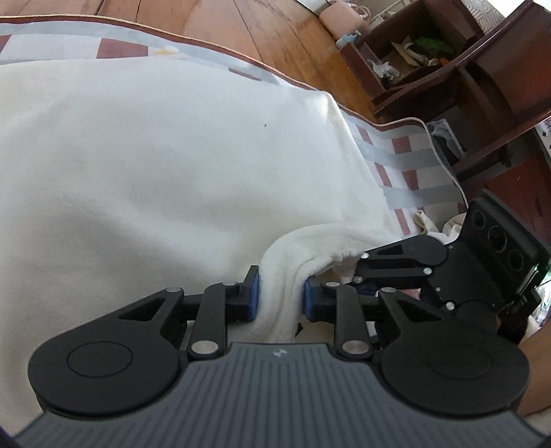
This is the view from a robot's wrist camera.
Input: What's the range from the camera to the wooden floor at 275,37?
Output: 0.522 m
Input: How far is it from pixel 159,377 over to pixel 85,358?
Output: 0.023 m
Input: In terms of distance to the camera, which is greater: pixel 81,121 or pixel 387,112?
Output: pixel 387,112
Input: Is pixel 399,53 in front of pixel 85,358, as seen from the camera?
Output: no
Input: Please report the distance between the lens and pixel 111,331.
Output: 0.061 m
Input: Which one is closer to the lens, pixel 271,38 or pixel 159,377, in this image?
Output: pixel 159,377
